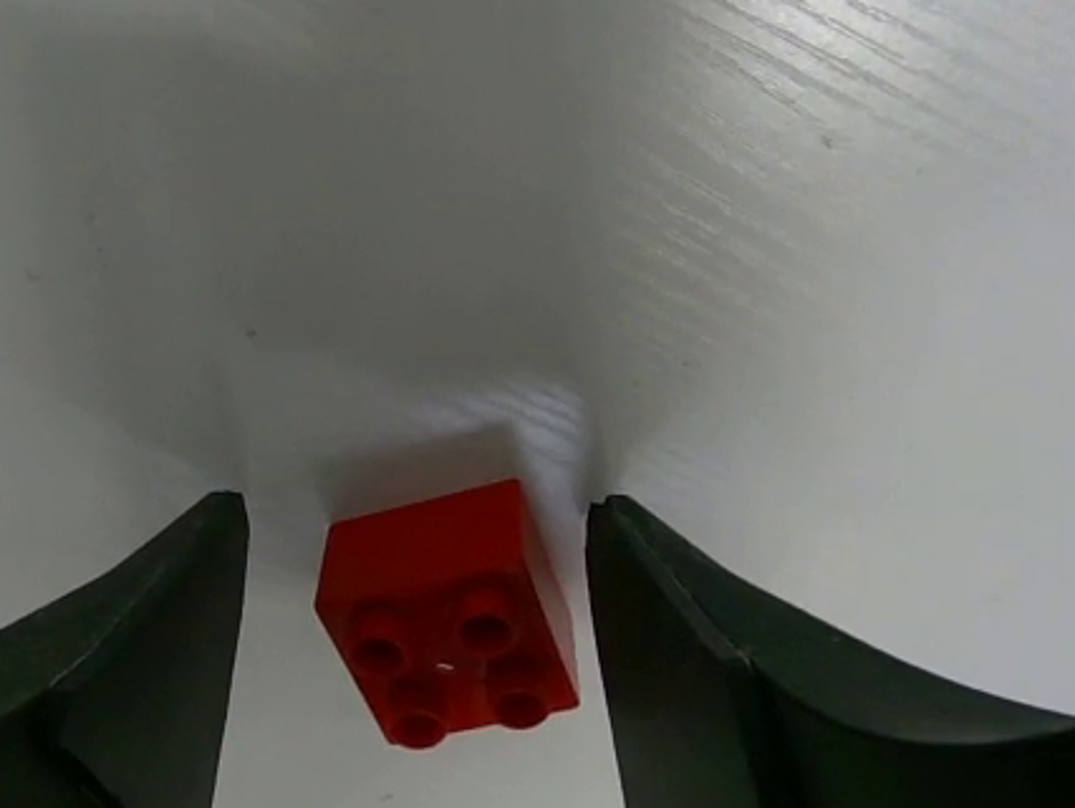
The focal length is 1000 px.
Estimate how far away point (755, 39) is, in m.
0.116
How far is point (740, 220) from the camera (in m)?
0.127
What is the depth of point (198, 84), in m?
0.121
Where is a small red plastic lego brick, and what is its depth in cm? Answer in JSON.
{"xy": [440, 607], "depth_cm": 13.6}
